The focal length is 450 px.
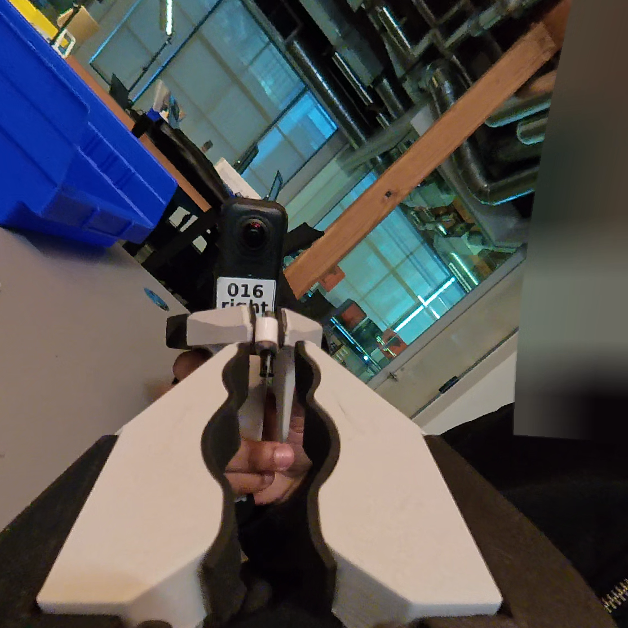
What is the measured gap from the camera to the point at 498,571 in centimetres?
6.5

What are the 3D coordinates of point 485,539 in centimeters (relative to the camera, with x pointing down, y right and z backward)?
(3.7, 2.7, -7.0)

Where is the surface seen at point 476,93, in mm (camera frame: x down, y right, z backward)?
(-1168, 889, -2882)

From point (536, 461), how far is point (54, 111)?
0.368 meters

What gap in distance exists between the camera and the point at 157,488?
76mm

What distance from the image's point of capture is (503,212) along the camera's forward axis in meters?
4.352

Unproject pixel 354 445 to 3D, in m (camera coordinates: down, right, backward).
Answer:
(0.028, 0.008, -0.090)

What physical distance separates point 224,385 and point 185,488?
35mm

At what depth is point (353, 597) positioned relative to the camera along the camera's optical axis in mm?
64

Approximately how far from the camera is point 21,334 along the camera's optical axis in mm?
230

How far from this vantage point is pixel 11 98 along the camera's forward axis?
0.991 ft

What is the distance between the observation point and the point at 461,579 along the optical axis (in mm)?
63

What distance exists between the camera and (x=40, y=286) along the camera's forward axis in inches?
11.49

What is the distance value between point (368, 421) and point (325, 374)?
2.1cm

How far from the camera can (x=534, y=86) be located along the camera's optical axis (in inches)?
113.89
